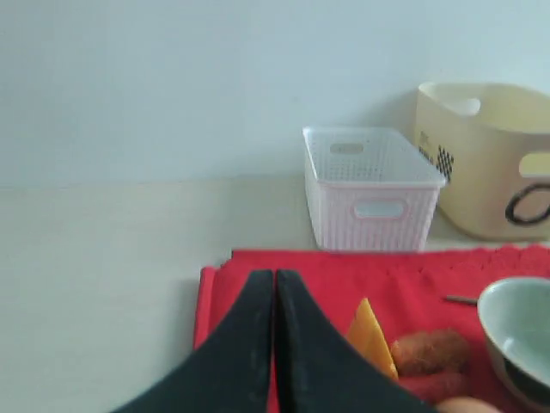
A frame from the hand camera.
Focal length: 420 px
**Is the spot at 343,183 at a shallower depth than the spot at 386,180? Reply YES or NO.**
YES

**Is the spot at 467,16 at a shallower depth than the spot at 540,287? Reply YES or NO.**
NO

**Is the spot at 24,340 at a shallower depth than the spot at 368,64? Reply YES or NO.**
YES

